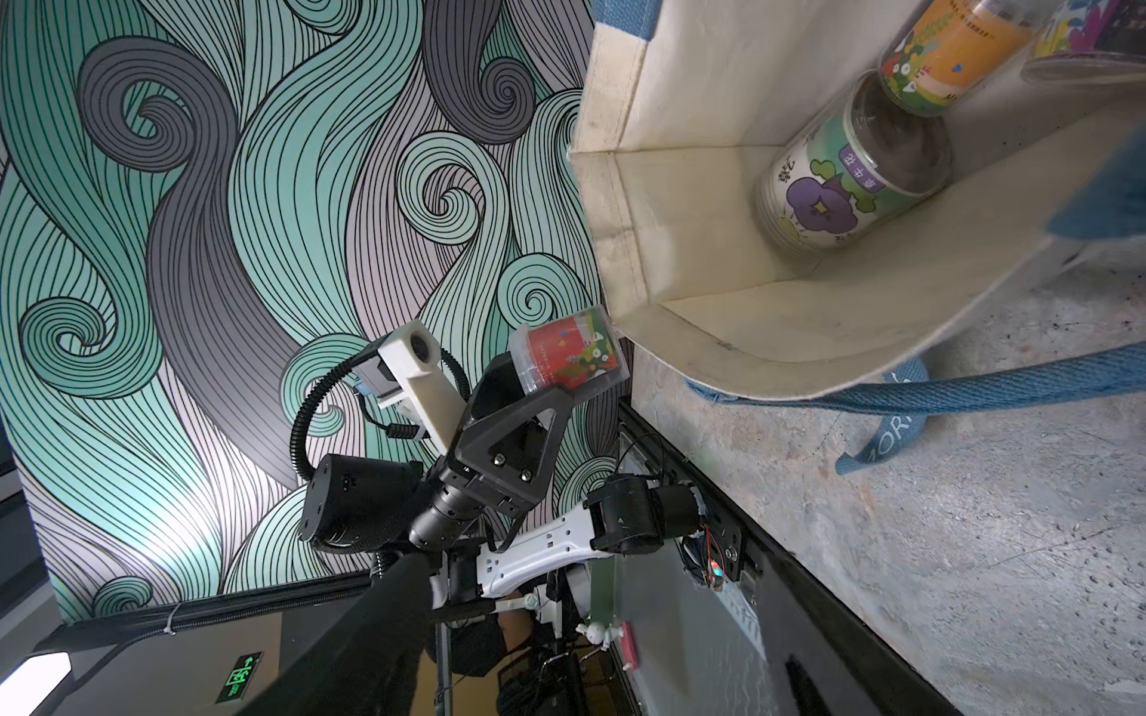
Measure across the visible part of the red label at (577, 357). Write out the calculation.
Real size ≈ 4.4 cm
Edge pixels: (562, 319), (586, 381)
Apparent size = √((586 - 562)² + (381 - 319)²) = 66 px
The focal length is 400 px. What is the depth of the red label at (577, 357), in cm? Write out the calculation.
Distance = focal length · real size / apparent size = 400 · 4.4 / 66 = 26.7 cm
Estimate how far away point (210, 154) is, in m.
0.576
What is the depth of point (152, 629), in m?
0.649
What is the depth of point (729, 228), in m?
0.301
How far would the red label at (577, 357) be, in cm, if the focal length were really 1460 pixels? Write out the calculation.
Distance = focal length · real size / apparent size = 1460 · 4.4 / 66 = 97.3 cm
